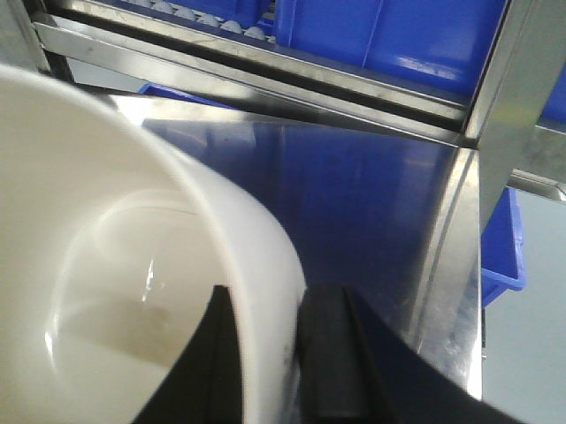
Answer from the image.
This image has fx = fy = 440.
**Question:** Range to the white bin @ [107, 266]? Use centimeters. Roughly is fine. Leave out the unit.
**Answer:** 18

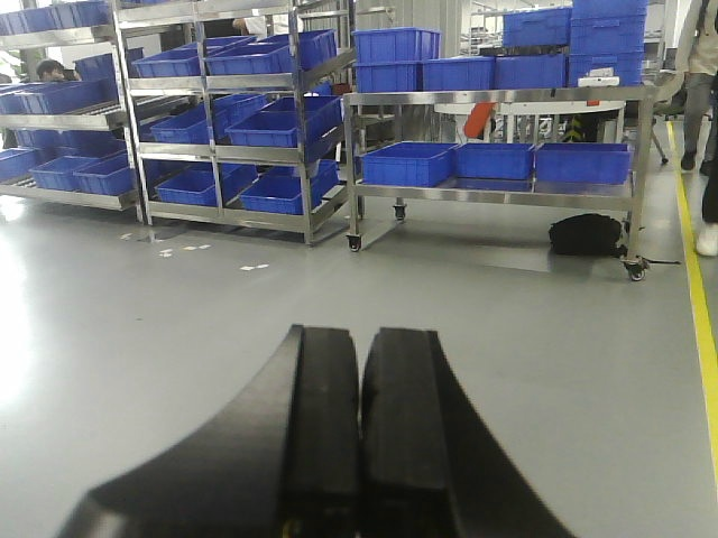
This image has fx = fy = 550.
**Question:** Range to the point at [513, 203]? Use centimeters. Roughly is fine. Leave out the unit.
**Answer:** 258

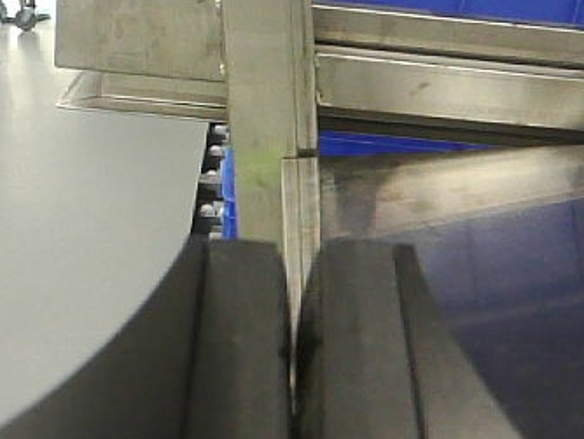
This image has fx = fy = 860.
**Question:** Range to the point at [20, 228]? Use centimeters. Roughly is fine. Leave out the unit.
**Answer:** 210

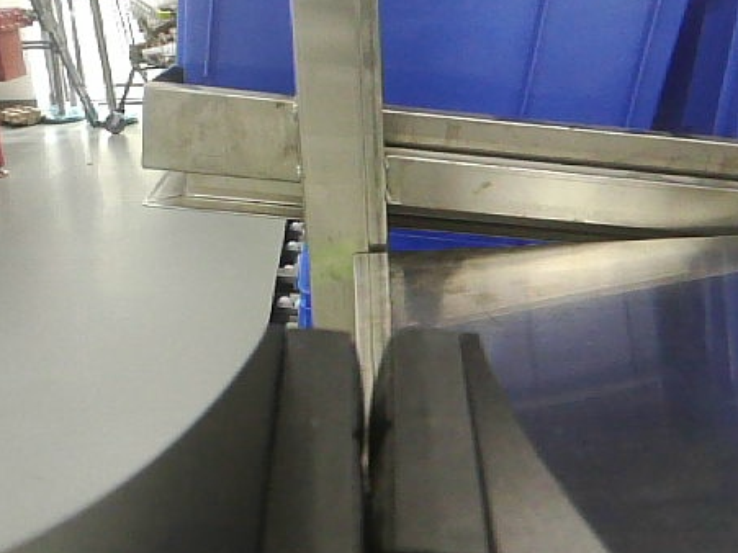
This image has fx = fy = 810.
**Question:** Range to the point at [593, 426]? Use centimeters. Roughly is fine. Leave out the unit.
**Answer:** 37

